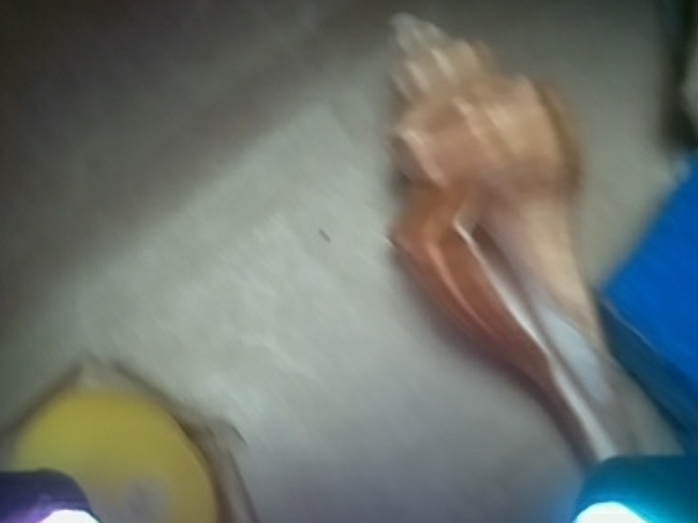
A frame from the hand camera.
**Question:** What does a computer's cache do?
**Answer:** It keeps frequently used data close at hand so it can be reached faster.

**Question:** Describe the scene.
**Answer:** A blurry view shows a large tan-orange spiral shell lying on a pale grey surface. A bright blue object is at the right edge and a round yellow object is at the lower left. Parts of the gripper, with glowing lights, show at the two bottom corners.

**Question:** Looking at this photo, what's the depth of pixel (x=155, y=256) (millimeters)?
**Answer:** Around 106 millimeters.

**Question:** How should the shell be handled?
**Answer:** Gently, gripping around its sturdy body.

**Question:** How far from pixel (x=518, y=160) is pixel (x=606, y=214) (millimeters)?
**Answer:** I'd say 20 millimeters.

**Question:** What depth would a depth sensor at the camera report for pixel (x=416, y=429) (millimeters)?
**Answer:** That's 101 millimeters.

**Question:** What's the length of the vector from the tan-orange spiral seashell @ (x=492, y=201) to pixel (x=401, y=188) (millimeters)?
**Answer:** That's roughly 17 millimeters.

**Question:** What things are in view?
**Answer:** A spiral seashell, a blue object, a round yellow object and the tips of the gripper are in view.

